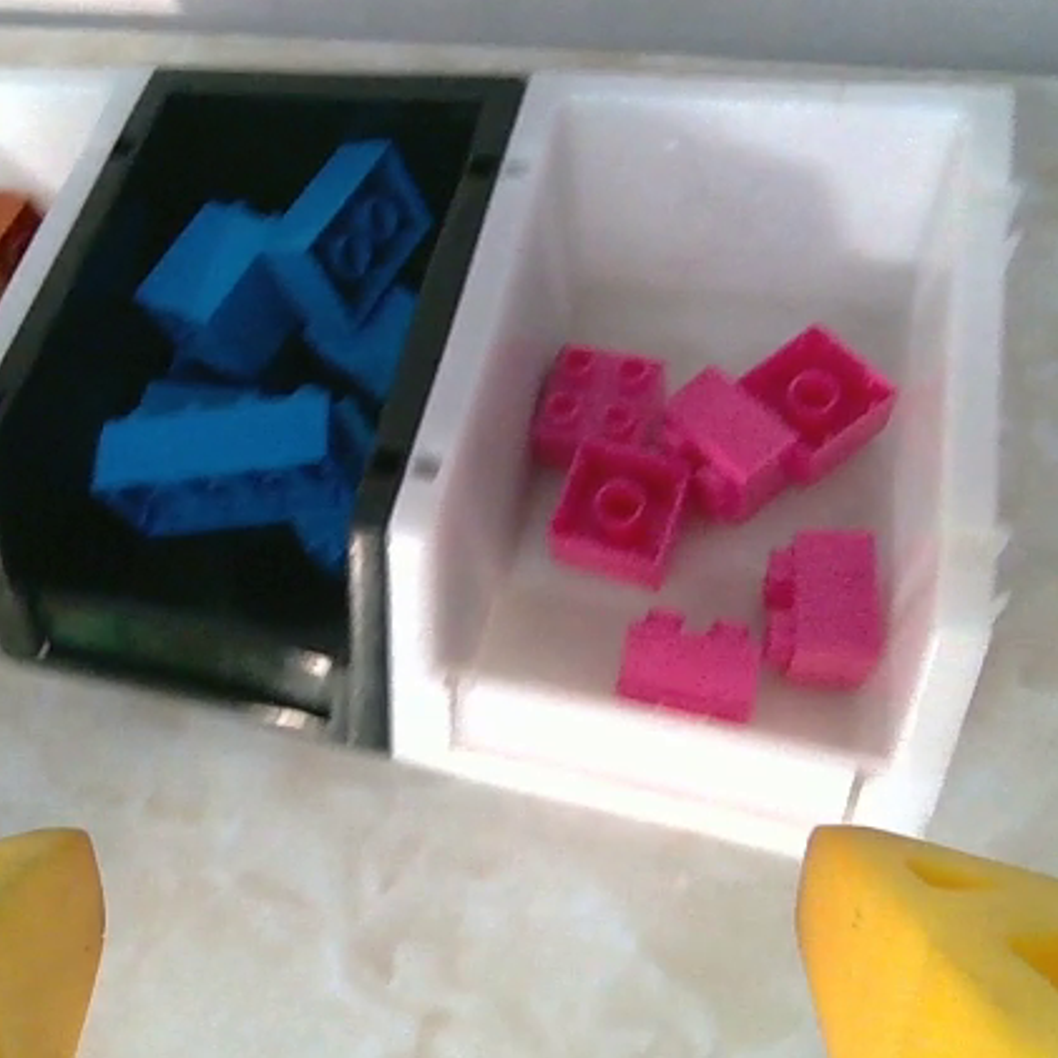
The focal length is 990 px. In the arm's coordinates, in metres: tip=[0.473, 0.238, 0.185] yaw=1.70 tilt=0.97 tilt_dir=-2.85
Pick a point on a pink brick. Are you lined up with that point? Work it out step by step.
Pink brick: pixel (692, 672)
Going straight down, the gripper lands at: (607, 977)
Offset right in the picture ~ 0.028 m
Offset up in the picture ~ 0.063 m
Picture right, in the arm's axes = (cos(yaw), sin(yaw)) = (cos(1.70), sin(1.70)) = (-0.129, 0.992)
Picture up, in the arm's axes = (-sin(yaw), cos(yaw)) = (-0.992, -0.129)
Move = offset right * picture right + offset up * picture up = 0.028 * (-0.129, 0.992) + 0.063 * (-0.992, -0.129) = (-0.066, 0.020) m
Goal = tip + move = (0.473, 0.238) + (-0.066, 0.020) = (0.407, 0.258) m
Distance to move = sqrt((-0.066)**2 + 0.020**2) = 0.069 m
Lined up (within 0.02 m)? 0.069 >= 0.02, so no
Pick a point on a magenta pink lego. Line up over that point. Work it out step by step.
Magenta pink lego: pixel (815, 383)
Going straight down, the gripper lands at: (607, 977)
Offset right in the picture ~ 0.071 m
Offset up in the picture ~ 0.146 m
Picture right, in the arm's axes = (cos(yaw), sin(yaw)) = (cos(1.70), sin(1.70)) = (-0.129, 0.992)
Picture up, in the arm's axes = (-sin(yaw), cos(yaw)) = (-0.992, -0.129)
Move = offset right * picture right + offset up * picture up = 0.071 * (-0.129, 0.992) + 0.146 * (-0.992, -0.129) = (-0.154, 0.052) m
Goal = tip + move = (0.473, 0.238) + (-0.154, 0.052) = (0.319, 0.290) m
Distance to move = sqrt((-0.154)**2 + 0.052**2) = 0.163 m
Lined up before moving (within 0.02 m)? 0.163 >= 0.02, so no
